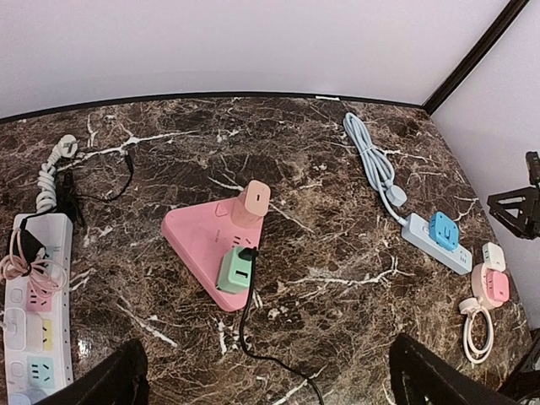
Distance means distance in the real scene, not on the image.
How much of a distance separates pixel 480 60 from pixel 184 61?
0.760m

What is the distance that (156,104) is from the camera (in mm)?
446

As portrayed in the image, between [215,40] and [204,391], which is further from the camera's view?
[215,40]

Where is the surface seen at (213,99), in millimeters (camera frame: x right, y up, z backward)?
(-88, 185, -487)

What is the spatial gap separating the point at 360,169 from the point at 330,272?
0.214m

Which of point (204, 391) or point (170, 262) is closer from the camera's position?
point (204, 391)

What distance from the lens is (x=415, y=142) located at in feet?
2.009

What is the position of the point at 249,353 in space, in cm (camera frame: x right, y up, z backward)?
(-1.6, -17.5, -30.8)

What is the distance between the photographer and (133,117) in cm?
42.1

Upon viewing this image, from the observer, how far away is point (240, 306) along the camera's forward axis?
305 mm

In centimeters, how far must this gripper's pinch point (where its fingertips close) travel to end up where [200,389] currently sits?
24.8

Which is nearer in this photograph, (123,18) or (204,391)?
(204,391)

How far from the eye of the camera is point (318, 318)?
1.156 ft

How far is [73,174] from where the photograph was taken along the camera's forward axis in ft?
1.140

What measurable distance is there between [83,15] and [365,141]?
0.526 metres

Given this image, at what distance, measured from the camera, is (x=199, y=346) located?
0.298m

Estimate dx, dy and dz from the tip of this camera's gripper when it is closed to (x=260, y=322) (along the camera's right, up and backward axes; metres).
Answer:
(-0.005, -0.090, -0.238)

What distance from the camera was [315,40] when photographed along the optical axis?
0.463m

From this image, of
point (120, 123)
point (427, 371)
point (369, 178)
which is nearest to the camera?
point (427, 371)

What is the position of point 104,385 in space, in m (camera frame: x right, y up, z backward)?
(-0.045, -0.052, -0.062)

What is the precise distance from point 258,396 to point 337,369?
0.358 feet

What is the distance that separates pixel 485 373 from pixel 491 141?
577mm

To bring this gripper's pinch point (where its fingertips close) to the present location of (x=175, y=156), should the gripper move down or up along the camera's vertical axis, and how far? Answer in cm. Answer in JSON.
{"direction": "up", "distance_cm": 12.3}

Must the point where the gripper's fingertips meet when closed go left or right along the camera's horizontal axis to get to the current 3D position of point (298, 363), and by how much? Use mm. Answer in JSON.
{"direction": "right", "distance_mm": 41}

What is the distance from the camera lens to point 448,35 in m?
0.512

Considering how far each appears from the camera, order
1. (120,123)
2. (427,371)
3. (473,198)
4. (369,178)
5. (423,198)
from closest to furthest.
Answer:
(427,371) < (120,123) < (369,178) < (423,198) < (473,198)

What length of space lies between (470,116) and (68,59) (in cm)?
93.8
